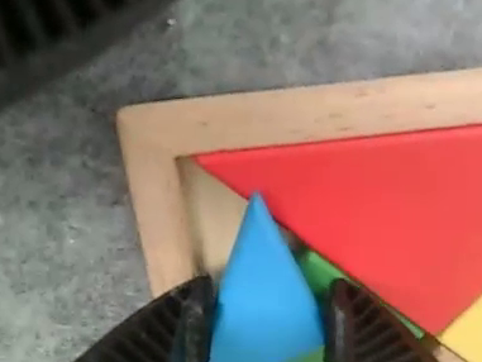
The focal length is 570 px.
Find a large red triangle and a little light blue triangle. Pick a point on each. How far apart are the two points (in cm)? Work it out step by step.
Large red triangle: pixel (425, 214), depth: about 12.3 cm
Little light blue triangle: pixel (267, 324), depth: about 11.6 cm
Gap in the image plane: about 4.1 cm
Depth gap = 12.3 - 11.6 = 0.7 cm
Straight-line distance = sqrt(gap in the image plane^2 + depth gap^2) = sqrt(4.1^2 + 0.7^2) = 4.2 cm
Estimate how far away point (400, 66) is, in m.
0.121
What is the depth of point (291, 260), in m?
0.115
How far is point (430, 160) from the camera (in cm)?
11.9
